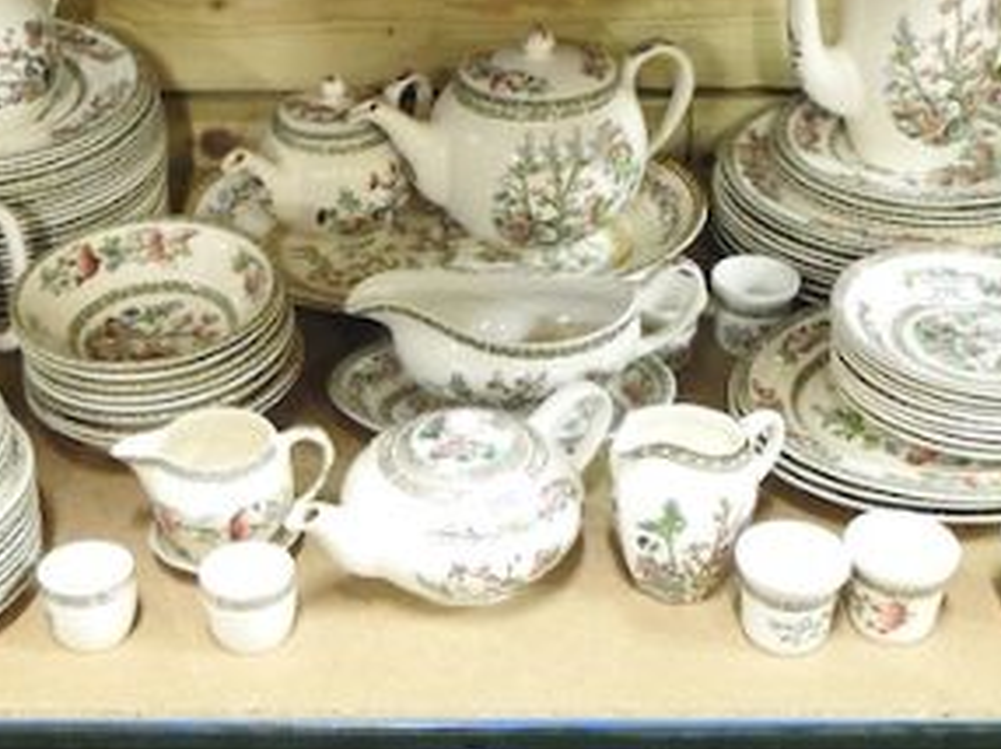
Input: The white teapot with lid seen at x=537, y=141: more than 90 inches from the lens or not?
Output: no
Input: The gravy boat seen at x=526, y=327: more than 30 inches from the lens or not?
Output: yes
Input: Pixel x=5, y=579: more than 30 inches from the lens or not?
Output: yes
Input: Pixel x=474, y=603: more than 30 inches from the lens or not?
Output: yes
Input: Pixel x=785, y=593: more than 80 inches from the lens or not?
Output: no
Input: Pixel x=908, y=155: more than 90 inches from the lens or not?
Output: no
